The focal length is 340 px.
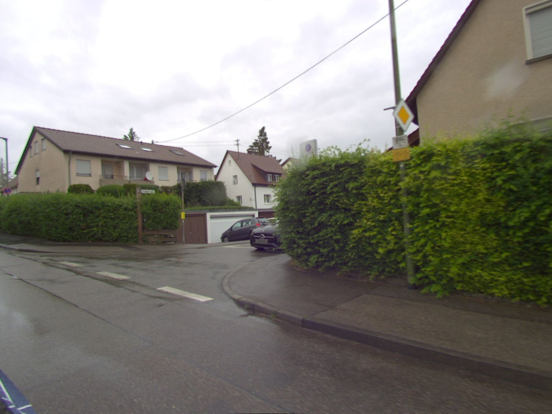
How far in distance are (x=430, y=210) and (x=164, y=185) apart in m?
31.5

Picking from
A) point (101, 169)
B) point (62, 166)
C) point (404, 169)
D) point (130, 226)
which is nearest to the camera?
point (404, 169)

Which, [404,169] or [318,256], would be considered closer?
[404,169]

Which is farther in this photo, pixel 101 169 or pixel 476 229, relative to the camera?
pixel 101 169

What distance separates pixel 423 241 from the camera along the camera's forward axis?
222 inches

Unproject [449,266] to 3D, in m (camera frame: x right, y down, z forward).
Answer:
(2.66, 0.88, 5.34)

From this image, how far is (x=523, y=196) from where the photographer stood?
15.4ft

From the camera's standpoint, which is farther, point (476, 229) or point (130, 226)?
point (130, 226)

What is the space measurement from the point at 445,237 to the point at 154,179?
103 feet

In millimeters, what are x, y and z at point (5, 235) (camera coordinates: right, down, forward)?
(-18173, 1859, 22815)

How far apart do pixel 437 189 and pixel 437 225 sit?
1.80ft

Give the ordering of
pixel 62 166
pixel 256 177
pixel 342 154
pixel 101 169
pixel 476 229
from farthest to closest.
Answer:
pixel 256 177, pixel 101 169, pixel 62 166, pixel 342 154, pixel 476 229

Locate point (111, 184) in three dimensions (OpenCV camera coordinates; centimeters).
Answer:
(-1418, -191, 2946)

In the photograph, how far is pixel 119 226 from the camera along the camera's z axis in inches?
625

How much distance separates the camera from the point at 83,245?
51.4 ft

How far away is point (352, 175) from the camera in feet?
21.6

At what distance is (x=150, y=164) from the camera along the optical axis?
32618 millimetres

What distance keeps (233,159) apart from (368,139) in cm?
4043

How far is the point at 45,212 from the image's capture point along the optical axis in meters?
15.9

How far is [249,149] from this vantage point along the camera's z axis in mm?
72359

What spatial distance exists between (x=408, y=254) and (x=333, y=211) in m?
1.69

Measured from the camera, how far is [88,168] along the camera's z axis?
2844 centimetres

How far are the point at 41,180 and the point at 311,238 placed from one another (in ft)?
104
